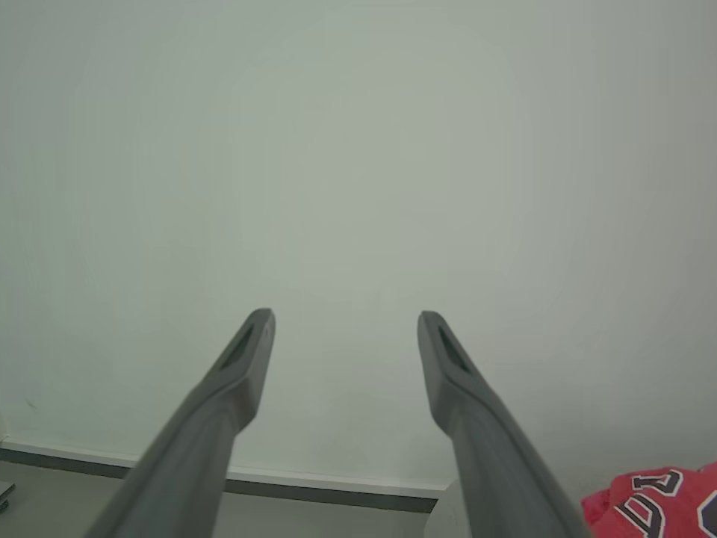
1. Tell me the distance between pixel [162, 243] and pixel [523, 261]. (Unit: cm) Digits only.
59.1
2. I need to know if pixel [709, 301] is closer than 26cm to the camera. Yes or no?
No
3. camera to pixel [162, 243] distance pls
(Unit: cm) Digits only.
61.0
4. depth of pixel [621, 519]
(Unit: cm) Digits only.
25.8
5. Distance, pixel [621, 519] to pixel [355, 199]? (Unit: cm) Digits only.
46.4
6. How far off is pixel [199, 115] from whoever took this picture? (Unit: cm) Digits only.
54.7
7. Could you check if pixel [355, 199] is closer to the camera than 100cm? Yes or no?
Yes
8. Distance of pixel [373, 50] from the lens? (Unit: cm) Digits only.
50.2
